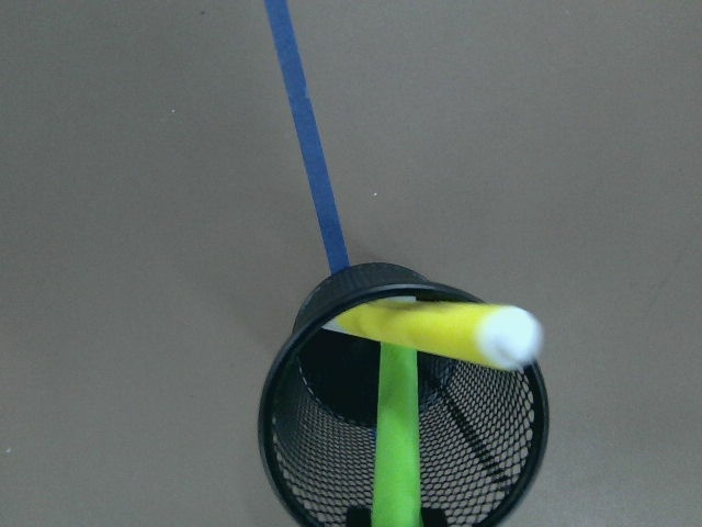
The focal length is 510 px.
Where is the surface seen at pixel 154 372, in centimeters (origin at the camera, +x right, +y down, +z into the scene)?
(-9.7, 5.4, 24.8)

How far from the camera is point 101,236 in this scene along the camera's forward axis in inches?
9.50

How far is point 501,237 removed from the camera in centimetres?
24.9

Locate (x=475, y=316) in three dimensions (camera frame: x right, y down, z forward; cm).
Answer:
(2.9, 1.3, 12.0)

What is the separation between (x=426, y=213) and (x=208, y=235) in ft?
0.346

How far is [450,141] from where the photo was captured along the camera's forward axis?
0.801 ft

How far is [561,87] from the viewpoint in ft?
0.801

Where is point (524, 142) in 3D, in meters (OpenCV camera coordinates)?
(0.084, -0.058, 0.246)

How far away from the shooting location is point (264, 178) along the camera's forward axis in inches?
9.52

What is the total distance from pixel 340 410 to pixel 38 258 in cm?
16.2

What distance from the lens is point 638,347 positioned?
25.7 centimetres

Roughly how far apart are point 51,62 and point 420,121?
6.86 inches

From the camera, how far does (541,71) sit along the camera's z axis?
243 millimetres

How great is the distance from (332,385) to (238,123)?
133mm

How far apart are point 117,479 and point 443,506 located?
0.546ft

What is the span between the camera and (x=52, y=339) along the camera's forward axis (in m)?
0.245

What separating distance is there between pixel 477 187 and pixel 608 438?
147 millimetres

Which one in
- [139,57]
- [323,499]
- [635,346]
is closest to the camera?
[323,499]

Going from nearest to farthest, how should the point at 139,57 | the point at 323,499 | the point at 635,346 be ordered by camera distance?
the point at 323,499, the point at 139,57, the point at 635,346

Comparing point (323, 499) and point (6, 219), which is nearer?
point (323, 499)

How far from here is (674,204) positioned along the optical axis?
0.825 ft

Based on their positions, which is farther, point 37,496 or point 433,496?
point 37,496
